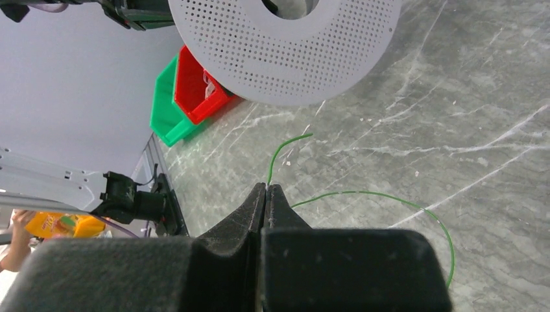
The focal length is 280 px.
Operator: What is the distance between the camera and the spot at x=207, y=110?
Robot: 556 mm, roughly.
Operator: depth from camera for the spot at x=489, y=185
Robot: I'd estimate 230 mm.
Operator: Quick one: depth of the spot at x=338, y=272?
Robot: About 31 mm from the camera.
